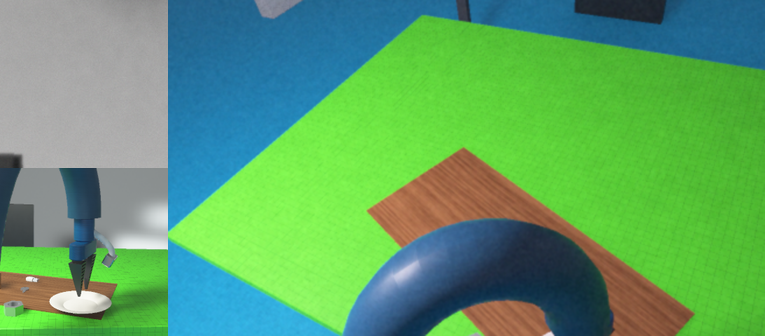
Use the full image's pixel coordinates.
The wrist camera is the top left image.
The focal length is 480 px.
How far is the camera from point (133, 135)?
12.0 centimetres

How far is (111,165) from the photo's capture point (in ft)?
0.405

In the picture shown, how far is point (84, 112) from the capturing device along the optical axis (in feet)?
0.381

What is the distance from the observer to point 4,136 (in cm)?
11.8

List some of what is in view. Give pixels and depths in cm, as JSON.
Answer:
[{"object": "plate", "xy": [88, 79], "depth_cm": 11.2}]

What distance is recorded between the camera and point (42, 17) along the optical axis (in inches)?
4.13

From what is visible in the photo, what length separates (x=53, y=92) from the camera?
113 mm
